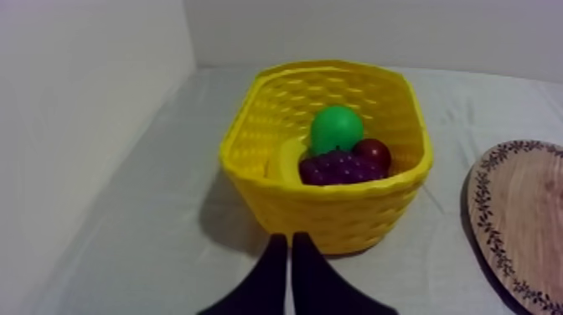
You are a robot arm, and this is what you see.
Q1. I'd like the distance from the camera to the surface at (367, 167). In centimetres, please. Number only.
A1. 31.9

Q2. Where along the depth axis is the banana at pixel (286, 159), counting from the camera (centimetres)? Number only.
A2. 41.1

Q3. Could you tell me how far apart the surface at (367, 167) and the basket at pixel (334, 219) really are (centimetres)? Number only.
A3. 8.4

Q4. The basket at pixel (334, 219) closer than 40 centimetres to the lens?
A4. yes

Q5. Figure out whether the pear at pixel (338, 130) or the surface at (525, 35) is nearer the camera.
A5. pear at pixel (338, 130)

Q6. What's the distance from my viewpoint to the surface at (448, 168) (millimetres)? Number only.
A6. 381

